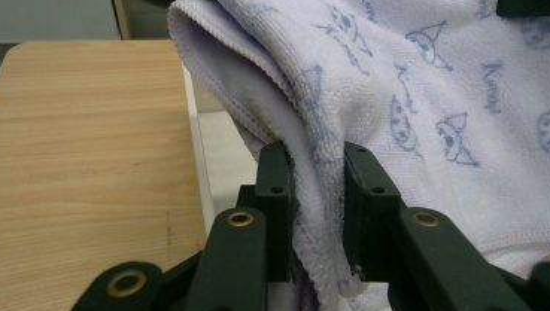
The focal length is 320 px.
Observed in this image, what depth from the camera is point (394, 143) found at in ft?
0.45

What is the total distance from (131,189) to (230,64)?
0.20 meters

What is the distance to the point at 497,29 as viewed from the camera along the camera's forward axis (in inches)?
6.56

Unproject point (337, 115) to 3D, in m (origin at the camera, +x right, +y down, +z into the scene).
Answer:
(0.019, -0.012, 0.097)

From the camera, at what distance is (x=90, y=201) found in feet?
0.83

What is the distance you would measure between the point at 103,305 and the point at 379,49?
15.3 centimetres

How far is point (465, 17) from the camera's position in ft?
0.55

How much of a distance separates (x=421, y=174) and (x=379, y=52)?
63mm

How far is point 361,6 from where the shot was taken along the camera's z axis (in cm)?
16.3

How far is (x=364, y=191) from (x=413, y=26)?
0.414 ft

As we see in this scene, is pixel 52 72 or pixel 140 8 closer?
pixel 52 72

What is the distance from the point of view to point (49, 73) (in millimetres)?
347

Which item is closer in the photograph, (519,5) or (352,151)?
(352,151)

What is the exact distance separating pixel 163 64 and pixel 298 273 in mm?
356

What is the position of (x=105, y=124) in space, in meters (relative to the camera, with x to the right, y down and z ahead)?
(-0.162, -0.030, 0.310)

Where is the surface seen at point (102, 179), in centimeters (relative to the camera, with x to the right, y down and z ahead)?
(-14.3, 2.0, 26.9)

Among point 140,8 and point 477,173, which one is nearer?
point 477,173

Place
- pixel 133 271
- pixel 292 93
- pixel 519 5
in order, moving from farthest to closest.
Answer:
1. pixel 519 5
2. pixel 292 93
3. pixel 133 271

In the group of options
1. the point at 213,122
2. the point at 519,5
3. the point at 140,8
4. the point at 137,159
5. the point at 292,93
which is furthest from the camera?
the point at 140,8

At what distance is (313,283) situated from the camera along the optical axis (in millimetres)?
91

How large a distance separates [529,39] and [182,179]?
255 millimetres

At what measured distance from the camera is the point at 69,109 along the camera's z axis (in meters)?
0.32

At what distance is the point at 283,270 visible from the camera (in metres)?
0.08
